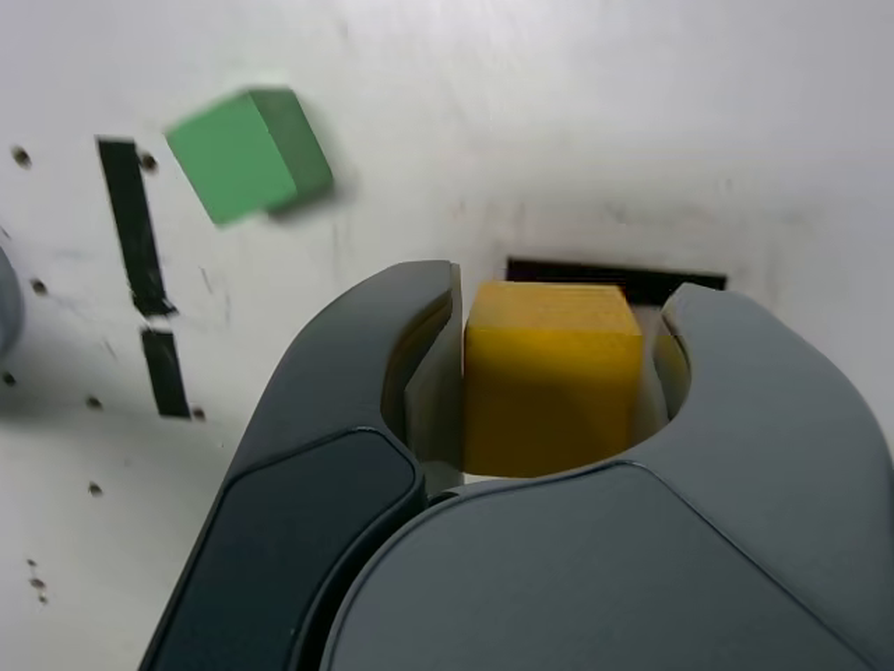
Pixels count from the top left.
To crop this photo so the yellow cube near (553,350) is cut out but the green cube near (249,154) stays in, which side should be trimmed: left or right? right
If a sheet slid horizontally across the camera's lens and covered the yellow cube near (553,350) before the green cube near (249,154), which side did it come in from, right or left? right
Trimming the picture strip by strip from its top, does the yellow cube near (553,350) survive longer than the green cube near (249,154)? yes
